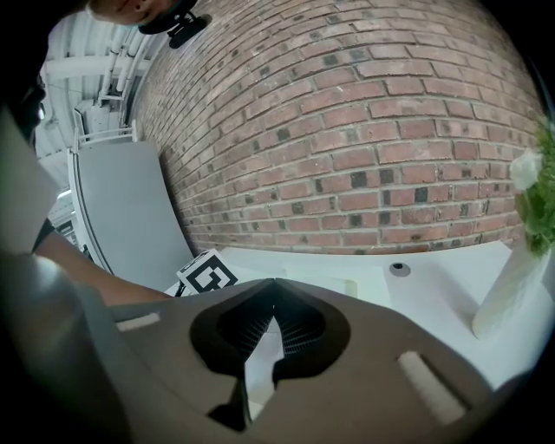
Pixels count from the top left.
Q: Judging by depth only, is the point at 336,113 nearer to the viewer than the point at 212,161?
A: yes
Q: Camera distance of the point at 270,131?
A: about 37.1 centimetres
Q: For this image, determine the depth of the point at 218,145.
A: about 47.2 centimetres
